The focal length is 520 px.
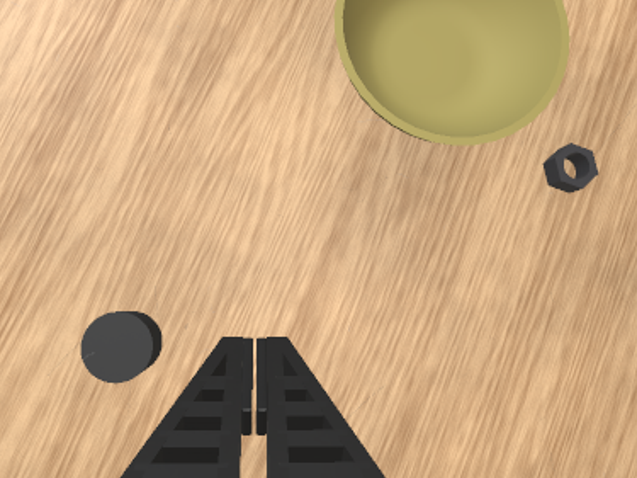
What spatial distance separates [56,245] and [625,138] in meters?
0.230

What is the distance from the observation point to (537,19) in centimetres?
20.4

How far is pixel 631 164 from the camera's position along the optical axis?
22.6cm

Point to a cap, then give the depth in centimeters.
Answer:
[121,346], 16.1 centimeters

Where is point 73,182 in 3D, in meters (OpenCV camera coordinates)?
(-0.091, -0.021, 0.187)

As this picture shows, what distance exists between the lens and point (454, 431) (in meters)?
0.199

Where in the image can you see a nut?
(580, 165)

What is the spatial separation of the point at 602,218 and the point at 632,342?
0.050m

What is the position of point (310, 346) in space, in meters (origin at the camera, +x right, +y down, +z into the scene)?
(-0.004, 0.040, 0.194)

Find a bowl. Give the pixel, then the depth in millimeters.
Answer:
(450, 31), 216 millimeters

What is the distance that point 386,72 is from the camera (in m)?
0.209

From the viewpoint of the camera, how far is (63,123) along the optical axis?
19.0 cm

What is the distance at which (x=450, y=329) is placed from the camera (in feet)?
0.669

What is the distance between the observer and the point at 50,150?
18.7cm

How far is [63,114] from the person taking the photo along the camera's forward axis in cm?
19.0
